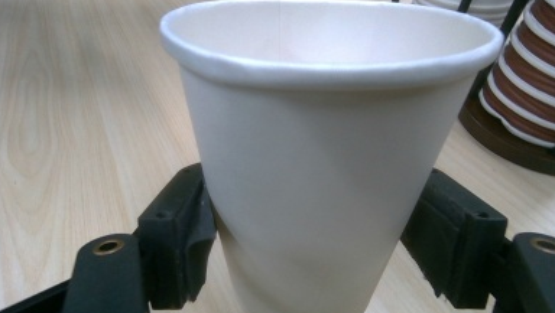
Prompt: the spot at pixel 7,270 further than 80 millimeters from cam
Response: Yes.

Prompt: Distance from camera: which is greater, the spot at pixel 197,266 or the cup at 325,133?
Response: It's the spot at pixel 197,266.

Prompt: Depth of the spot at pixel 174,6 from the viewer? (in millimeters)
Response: It's roughly 370 millimeters from the lens.

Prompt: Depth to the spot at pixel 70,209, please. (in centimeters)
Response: The camera is 17.7 centimeters from the spot at pixel 70,209.

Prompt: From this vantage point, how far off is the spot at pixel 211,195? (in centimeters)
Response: The camera is 7.3 centimeters from the spot at pixel 211,195.

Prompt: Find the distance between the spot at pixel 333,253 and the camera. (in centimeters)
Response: Around 6.7 centimeters.

